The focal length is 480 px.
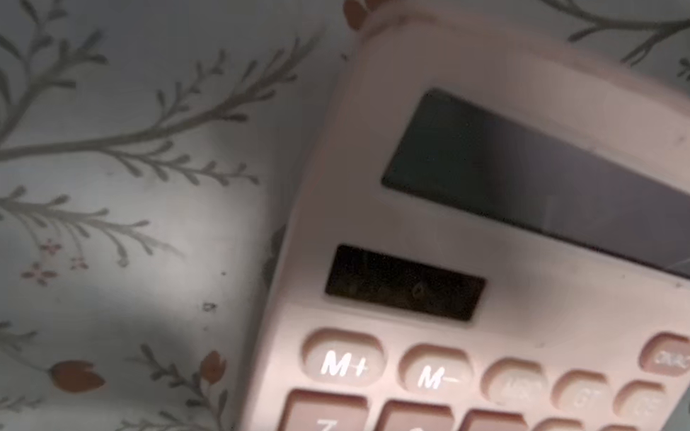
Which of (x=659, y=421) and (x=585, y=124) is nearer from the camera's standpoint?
(x=585, y=124)

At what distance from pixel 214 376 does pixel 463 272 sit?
0.06m

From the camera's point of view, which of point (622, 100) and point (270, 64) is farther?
point (270, 64)

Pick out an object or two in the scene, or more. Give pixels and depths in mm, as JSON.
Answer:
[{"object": "pink calculator", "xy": [485, 311], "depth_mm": 96}]

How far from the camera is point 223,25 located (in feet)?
0.33

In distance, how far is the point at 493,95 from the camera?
72 millimetres

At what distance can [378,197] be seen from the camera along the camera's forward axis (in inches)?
3.25

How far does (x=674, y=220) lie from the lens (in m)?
0.09

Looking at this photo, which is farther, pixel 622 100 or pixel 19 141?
pixel 19 141

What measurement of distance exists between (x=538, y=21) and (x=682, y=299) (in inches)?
2.79

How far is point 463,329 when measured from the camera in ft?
0.32

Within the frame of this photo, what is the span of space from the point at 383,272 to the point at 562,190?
35 millimetres

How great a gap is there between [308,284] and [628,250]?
6.7 centimetres

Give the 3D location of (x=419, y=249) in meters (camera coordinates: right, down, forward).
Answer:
(0.014, 0.006, 0.088)

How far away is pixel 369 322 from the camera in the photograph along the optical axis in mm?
92

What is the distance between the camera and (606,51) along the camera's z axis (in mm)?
120

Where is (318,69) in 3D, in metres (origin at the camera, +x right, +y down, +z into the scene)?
(-0.005, -0.028, 0.106)

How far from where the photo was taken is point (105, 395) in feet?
0.35
